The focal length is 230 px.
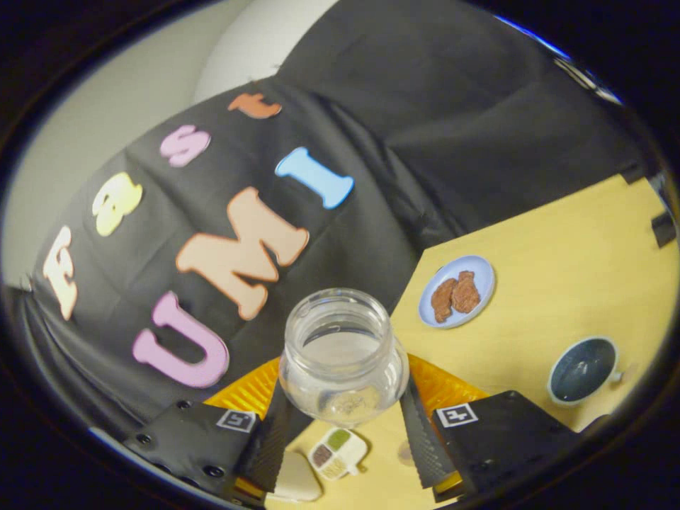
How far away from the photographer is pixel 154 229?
22.42 inches

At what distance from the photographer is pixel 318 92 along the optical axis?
0.953 m

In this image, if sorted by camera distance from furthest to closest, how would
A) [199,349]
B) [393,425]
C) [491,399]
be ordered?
1. [199,349]
2. [393,425]
3. [491,399]

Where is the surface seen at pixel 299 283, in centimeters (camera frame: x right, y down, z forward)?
(-12.3, 9.8, 68.6)

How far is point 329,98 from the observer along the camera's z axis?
3.138ft

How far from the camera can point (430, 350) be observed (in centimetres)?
40.3

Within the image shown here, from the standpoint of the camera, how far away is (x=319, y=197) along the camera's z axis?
0.809m

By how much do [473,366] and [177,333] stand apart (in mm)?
723

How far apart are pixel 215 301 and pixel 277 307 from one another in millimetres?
184

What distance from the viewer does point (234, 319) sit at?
0.587m

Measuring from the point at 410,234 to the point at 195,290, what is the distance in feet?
2.609

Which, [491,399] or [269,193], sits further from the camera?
[269,193]

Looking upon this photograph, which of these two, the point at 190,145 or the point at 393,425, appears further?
the point at 190,145

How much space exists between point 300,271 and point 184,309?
0.382 metres

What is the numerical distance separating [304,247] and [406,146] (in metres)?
0.701

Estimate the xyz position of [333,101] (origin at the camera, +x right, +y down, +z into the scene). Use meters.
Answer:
(-0.045, -0.924, 0.960)

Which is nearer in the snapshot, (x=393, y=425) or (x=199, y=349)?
(x=393, y=425)

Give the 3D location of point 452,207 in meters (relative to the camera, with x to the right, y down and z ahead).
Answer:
(0.524, -0.258, 0.974)

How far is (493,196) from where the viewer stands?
785mm

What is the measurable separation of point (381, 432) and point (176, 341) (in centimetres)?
59.2

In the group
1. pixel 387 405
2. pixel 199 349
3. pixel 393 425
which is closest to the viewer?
pixel 387 405

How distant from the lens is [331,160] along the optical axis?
0.894m

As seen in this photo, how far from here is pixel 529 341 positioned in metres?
0.235
